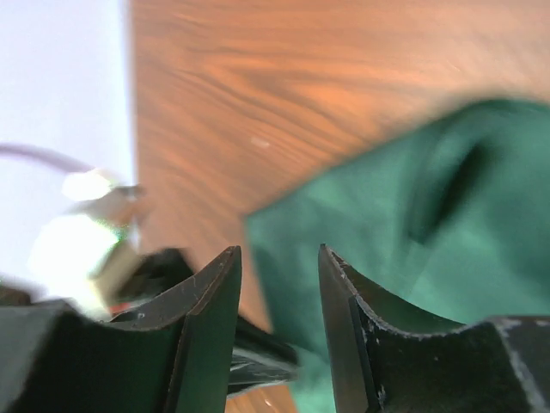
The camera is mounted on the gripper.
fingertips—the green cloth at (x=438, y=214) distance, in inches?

approx. 3 inches

